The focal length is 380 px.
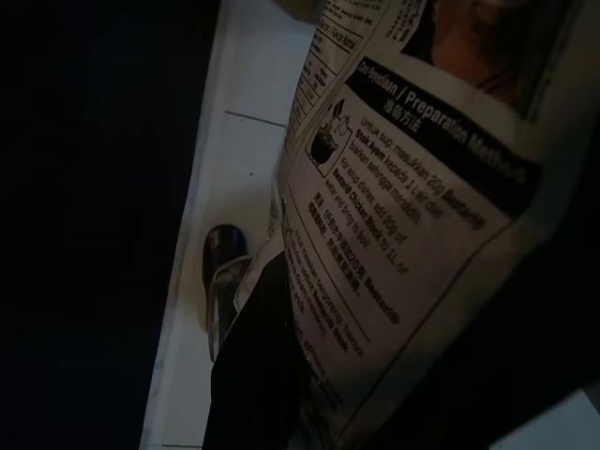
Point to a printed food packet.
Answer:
(412, 198)

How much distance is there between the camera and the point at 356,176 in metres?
0.070

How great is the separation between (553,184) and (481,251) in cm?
1.5

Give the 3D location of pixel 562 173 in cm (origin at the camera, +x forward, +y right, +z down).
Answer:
(5.9, 4.0, -0.8)

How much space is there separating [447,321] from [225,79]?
606mm

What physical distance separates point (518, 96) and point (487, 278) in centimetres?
3.2

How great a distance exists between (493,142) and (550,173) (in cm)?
1.2

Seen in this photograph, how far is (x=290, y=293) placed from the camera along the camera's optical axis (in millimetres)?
77

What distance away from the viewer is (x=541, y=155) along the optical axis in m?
0.062

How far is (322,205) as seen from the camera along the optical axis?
75 mm

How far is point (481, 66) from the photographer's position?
0.243 feet

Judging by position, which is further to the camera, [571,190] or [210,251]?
[210,251]

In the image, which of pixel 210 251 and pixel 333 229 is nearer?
pixel 333 229

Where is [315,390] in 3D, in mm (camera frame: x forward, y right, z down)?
(68, 2, 29)

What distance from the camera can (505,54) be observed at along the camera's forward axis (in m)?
0.070

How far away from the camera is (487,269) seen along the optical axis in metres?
0.065

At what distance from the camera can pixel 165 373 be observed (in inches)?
23.40
